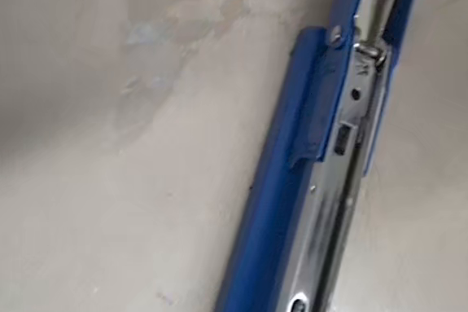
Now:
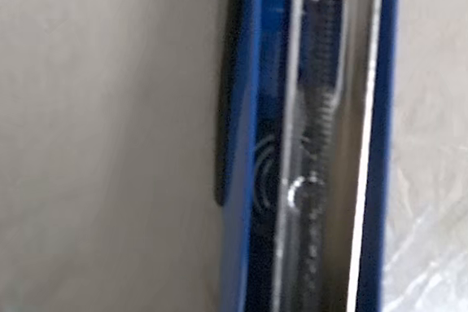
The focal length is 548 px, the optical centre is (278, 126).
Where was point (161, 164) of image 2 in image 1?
out of view
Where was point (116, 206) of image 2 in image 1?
out of view
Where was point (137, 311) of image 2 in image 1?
out of view
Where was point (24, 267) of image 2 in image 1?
out of view
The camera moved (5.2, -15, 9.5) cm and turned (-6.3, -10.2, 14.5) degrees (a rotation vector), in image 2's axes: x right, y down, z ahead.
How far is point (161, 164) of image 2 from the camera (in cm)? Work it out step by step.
In image 1: out of view, so can't triangulate
Estimated depth ≈ 10.2 cm
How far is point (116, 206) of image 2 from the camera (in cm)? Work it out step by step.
In image 1: out of view, so can't triangulate
Estimated depth ≈ 10.0 cm
